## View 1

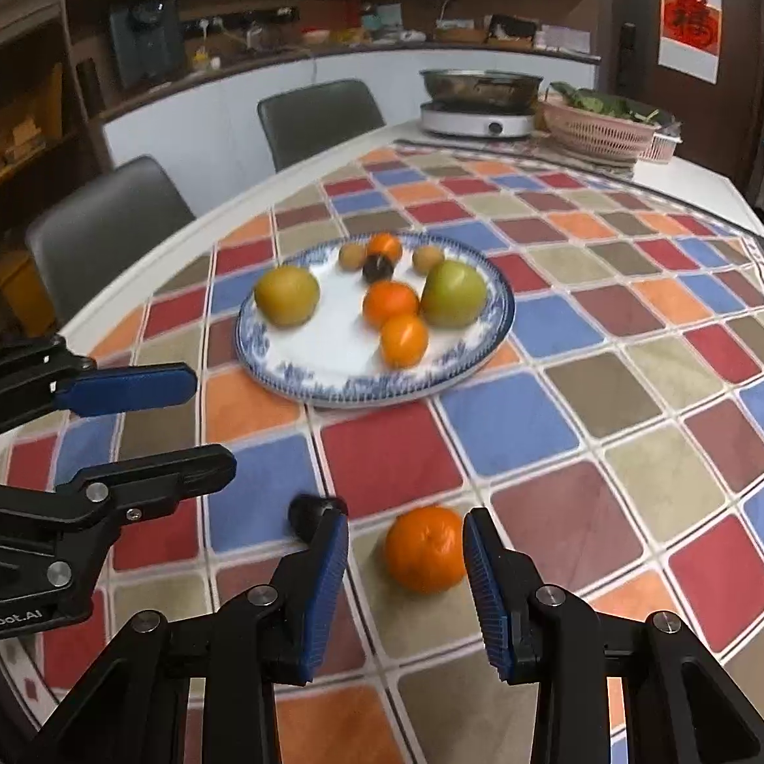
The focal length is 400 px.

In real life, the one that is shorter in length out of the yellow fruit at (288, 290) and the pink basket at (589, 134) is the yellow fruit.
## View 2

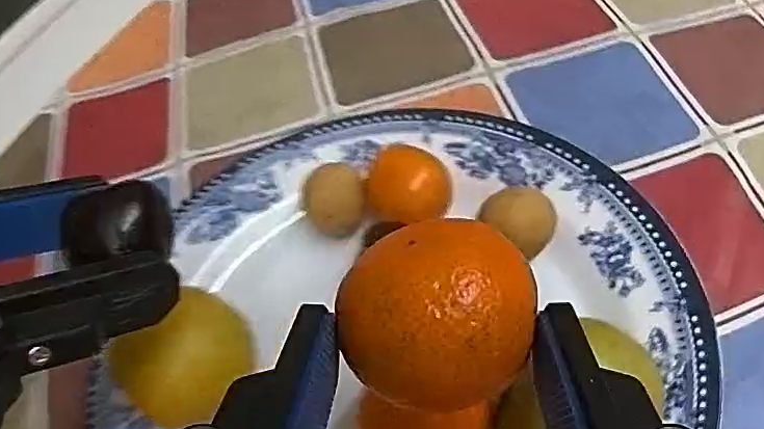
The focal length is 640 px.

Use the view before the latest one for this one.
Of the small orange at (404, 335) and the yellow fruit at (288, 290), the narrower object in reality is the small orange.
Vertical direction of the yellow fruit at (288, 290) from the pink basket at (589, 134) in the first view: down
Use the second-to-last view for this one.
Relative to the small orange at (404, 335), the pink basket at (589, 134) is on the right in the image.
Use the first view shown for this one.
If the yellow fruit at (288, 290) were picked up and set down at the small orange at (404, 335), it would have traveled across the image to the right.
